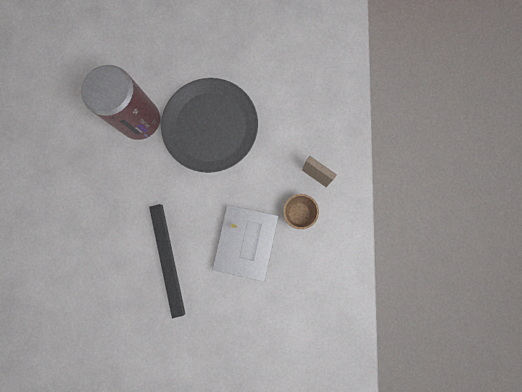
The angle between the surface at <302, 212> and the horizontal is 0 degrees.
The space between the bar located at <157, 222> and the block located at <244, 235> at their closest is 56 millimetres.
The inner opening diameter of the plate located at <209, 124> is 144 millimetres.
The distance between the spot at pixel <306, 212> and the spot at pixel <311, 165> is 87 millimetres.
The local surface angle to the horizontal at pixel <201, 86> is 31 degrees.
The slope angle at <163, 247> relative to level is 0 degrees.
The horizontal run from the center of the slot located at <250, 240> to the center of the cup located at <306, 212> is 81 millimetres.
